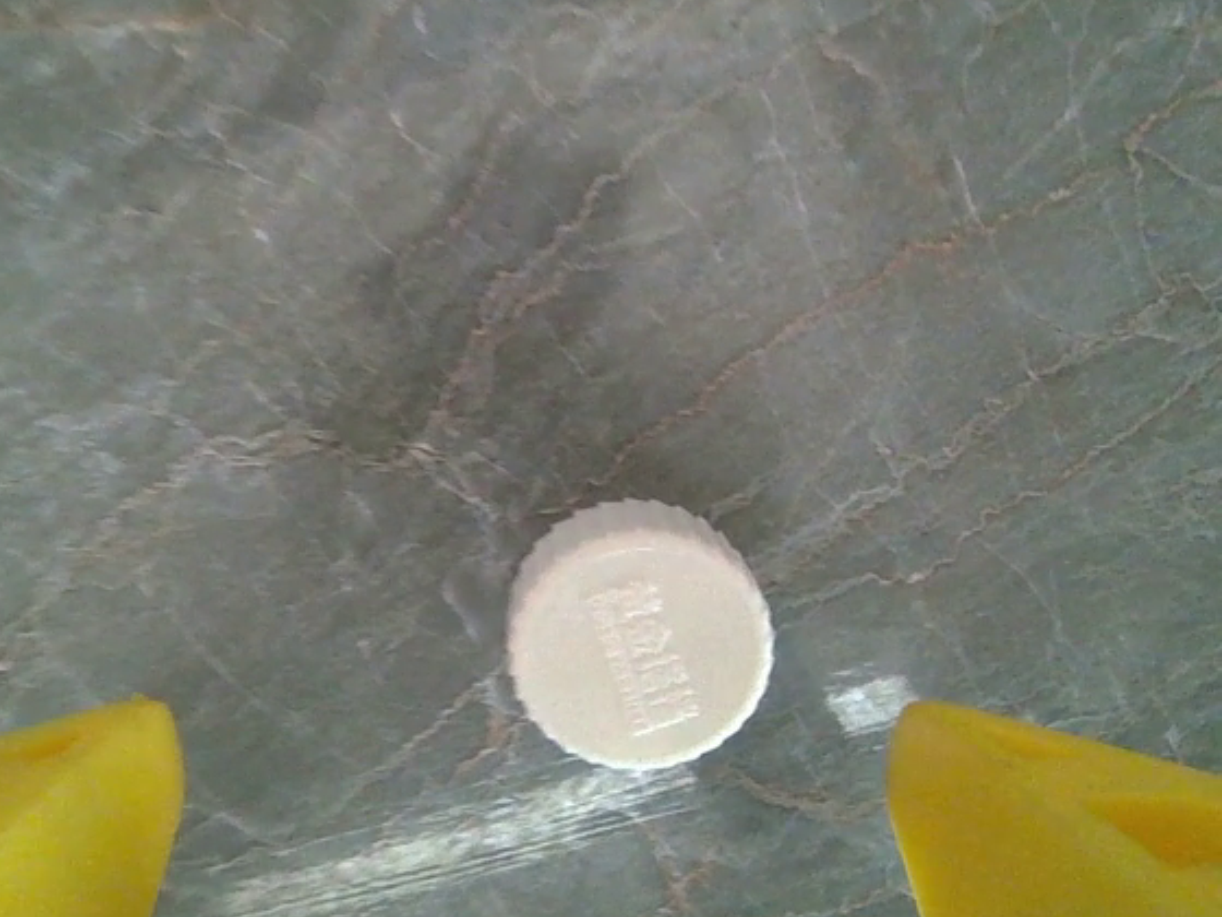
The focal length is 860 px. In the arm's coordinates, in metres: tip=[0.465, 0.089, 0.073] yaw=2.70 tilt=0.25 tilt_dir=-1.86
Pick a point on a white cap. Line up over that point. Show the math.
White cap: at (640, 634)
Going straight down, the gripper lands at: (544, 604)
Error right in the picture ≈ 0.015 m
Error up in the picture ≈ -0.005 m
Picture right, in the arm's axes = (cos(yaw), sin(yaw)) = (cos(2.70), sin(2.70)) = (-0.904, 0.427)
Picture up, in the arm's axes = (-sin(yaw), cos(yaw)) = (-0.427, -0.904)
Move = error right · picture right + error up · picture up = 0.015 · (-0.904, 0.427) + (-0.005) · (-0.427, -0.904) = (-0.011, 0.011) m
Target = tip + move = (0.465, 0.089) + (-0.011, 0.011) = (0.454, 0.100) m
Length of the move = √((-0.011)² + 0.011²) = 0.016 m
Lined up to begin with (within 0.02 m)? 0.016 < 0.02, so yes
